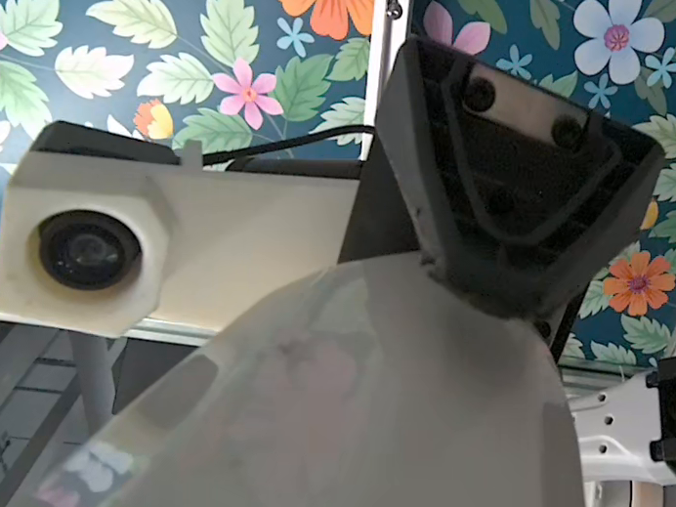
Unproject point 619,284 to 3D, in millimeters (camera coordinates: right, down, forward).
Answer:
(332, 35, 729)

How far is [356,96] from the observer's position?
26.85 inches

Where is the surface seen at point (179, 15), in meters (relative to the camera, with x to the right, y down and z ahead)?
(-0.128, -0.202, 0.683)

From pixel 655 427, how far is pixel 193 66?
0.531m

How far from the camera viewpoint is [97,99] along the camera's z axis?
0.748 metres

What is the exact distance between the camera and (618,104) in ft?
2.033

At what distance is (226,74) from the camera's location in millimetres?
703

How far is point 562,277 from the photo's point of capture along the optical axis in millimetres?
101

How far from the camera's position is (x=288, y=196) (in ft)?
0.623

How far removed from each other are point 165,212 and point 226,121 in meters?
0.564

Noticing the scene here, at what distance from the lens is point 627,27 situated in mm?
582

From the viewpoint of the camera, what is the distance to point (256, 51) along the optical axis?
0.683 m

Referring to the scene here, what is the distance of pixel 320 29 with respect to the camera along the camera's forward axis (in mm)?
657

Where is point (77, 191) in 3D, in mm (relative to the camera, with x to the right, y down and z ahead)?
(-53, -13, 175)
